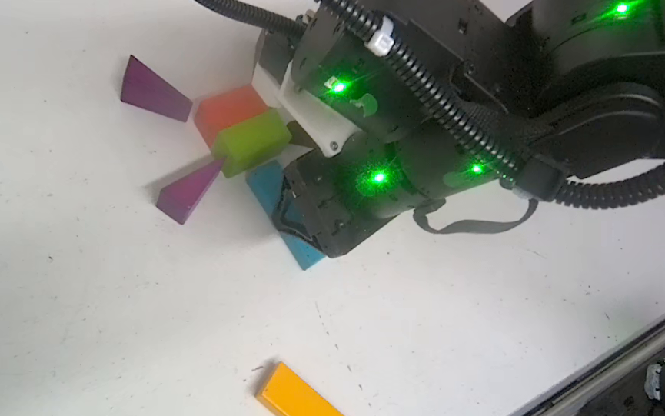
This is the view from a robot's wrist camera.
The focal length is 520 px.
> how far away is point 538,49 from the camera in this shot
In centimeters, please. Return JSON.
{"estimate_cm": 25}
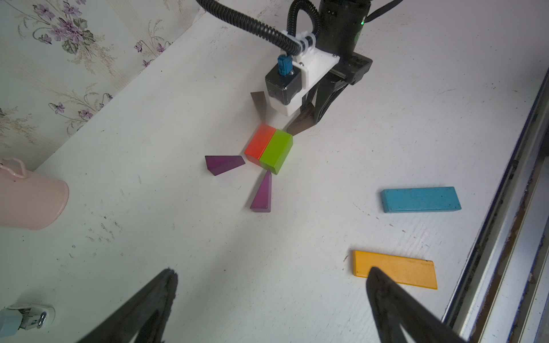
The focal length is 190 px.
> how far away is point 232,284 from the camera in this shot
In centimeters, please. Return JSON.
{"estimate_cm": 27}
